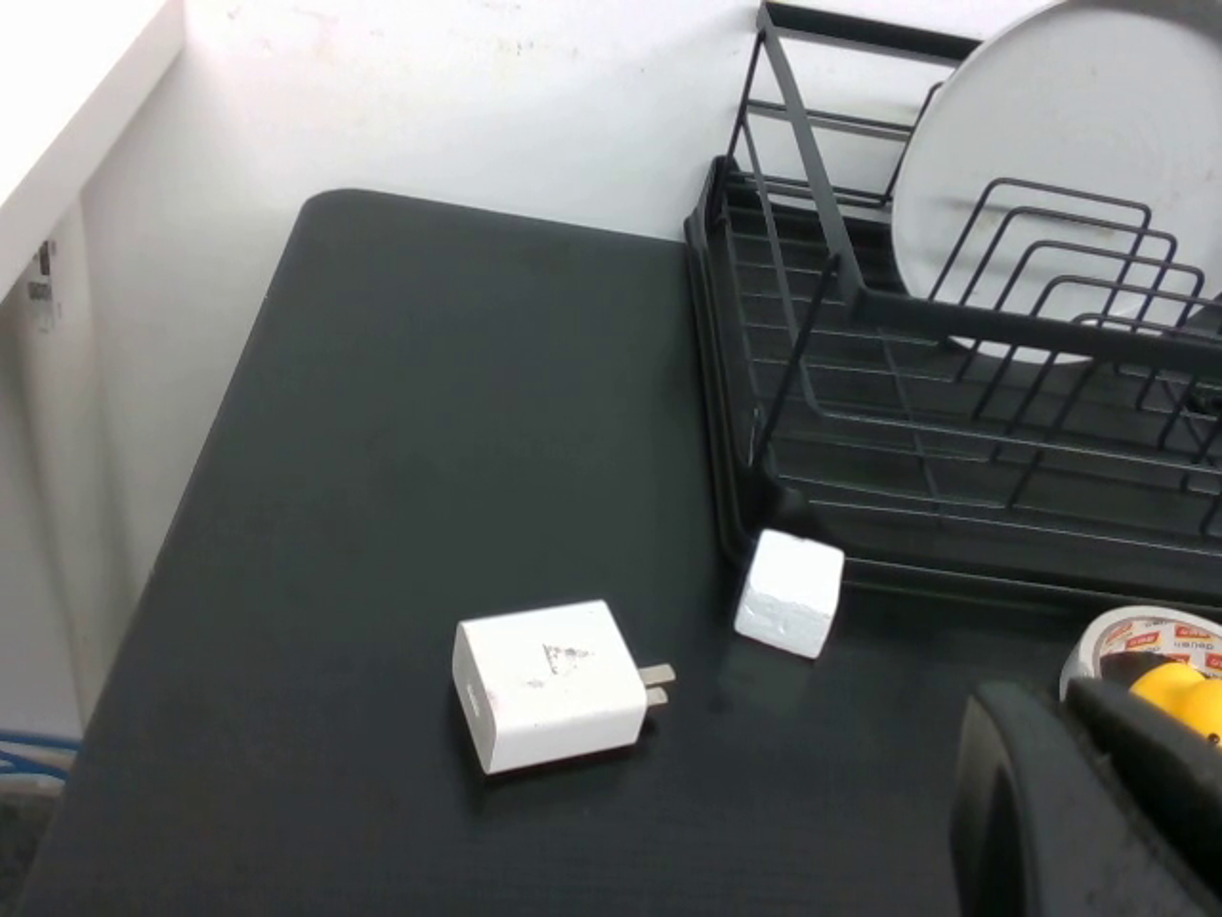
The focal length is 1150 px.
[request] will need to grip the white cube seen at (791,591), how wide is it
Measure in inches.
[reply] Something like 1.3 inches.
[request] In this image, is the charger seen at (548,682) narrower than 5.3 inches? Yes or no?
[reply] Yes
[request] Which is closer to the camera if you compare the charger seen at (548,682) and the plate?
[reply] The charger is nearer.
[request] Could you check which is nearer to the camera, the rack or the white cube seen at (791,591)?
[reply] Closer: the white cube
